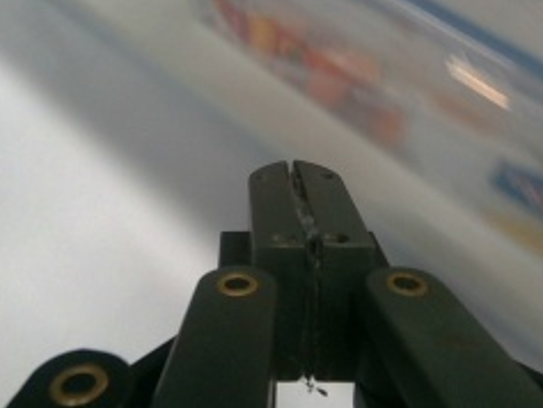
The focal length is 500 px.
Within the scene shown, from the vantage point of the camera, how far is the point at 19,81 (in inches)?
8.55

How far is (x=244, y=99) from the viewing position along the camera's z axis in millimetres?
217

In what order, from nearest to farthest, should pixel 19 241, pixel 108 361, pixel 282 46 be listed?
pixel 108 361, pixel 19 241, pixel 282 46

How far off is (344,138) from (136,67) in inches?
3.95

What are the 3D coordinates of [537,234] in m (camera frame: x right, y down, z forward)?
(0.099, 0.011, 0.191)

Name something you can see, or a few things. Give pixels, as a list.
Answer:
- box [477, 51]

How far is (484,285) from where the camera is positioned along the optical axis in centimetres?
18.3

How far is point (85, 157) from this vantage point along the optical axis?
0.658 feet

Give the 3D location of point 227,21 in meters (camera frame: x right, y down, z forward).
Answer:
(-0.021, -0.089, 0.237)

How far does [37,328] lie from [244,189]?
8.9 centimetres

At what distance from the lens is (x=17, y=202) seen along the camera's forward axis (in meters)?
0.190

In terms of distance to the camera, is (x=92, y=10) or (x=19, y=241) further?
(x=92, y=10)

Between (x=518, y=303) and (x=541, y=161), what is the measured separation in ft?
0.200

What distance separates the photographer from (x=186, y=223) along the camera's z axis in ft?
0.622

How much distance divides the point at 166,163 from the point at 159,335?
0.068 meters

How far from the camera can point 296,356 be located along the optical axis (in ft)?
0.268

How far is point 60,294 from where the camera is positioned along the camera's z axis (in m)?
0.175

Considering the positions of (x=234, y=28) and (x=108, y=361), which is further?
(x=234, y=28)
